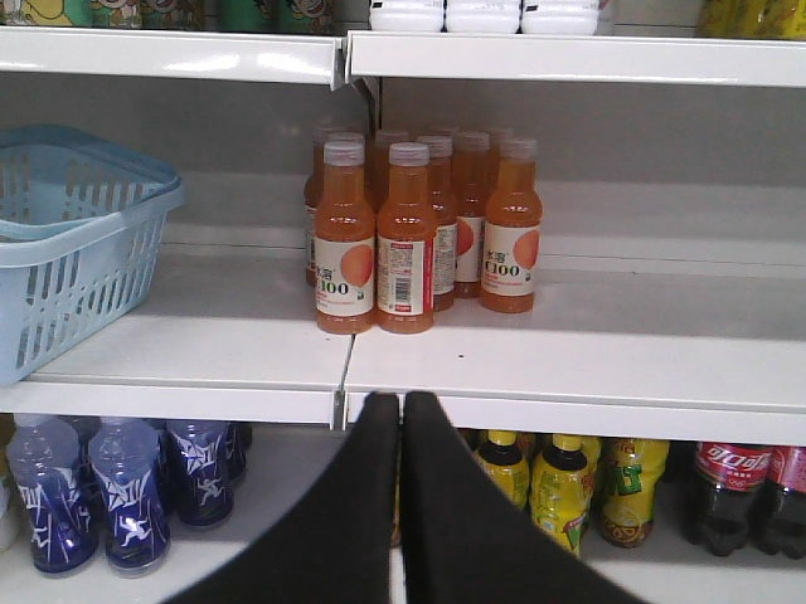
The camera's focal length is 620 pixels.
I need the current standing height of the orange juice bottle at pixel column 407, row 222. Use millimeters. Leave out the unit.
188
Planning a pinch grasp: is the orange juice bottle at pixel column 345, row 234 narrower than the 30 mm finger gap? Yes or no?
no
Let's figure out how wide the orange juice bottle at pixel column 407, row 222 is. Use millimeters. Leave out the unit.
58
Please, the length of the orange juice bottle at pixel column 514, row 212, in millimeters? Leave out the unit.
195
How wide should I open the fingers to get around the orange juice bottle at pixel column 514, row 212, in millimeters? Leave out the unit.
58
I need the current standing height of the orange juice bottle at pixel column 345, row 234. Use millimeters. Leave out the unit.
189
